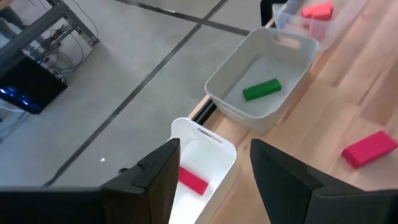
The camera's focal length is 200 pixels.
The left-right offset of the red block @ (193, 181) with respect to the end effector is 24 millimeters to the left.
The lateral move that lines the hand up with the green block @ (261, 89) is 117 millimeters to the right.
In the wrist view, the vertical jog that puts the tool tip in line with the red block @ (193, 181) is 191 millimeters down.
